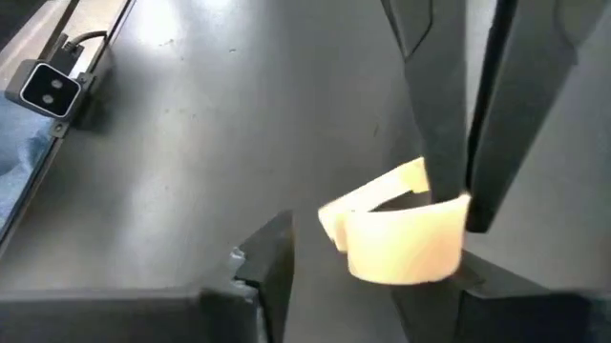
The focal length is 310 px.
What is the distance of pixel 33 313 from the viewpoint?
0.04 metres

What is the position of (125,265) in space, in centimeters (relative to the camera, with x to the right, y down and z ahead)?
(-15.6, 8.3, 27.2)

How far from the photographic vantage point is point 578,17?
0.05 m

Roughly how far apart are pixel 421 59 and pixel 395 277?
0.05 meters

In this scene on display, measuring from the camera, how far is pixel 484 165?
6.1 cm

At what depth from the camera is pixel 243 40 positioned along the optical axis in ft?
1.03

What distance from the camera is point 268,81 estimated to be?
289 mm

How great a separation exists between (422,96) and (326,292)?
0.624 ft

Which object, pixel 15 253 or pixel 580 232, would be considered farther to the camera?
pixel 15 253

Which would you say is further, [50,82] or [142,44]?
[142,44]

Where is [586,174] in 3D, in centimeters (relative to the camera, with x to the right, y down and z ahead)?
(18.6, 0.2, 20.1)

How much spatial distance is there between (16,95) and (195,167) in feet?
0.62

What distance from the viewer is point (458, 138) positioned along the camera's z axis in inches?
2.43

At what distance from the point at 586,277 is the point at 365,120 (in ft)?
0.57

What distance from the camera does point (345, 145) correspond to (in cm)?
25.1

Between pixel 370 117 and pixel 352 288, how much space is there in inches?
5.21

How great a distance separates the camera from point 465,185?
6.5 centimetres

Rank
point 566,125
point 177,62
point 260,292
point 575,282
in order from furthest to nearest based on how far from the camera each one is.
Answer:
1. point 177,62
2. point 566,125
3. point 575,282
4. point 260,292

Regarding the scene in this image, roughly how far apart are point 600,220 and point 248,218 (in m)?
0.24

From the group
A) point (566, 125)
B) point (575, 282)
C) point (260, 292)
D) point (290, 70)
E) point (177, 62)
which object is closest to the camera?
point (260, 292)

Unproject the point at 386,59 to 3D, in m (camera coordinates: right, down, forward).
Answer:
(0.071, -0.096, 0.265)

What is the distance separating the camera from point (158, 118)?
0.31 meters

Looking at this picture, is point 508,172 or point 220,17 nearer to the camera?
point 508,172
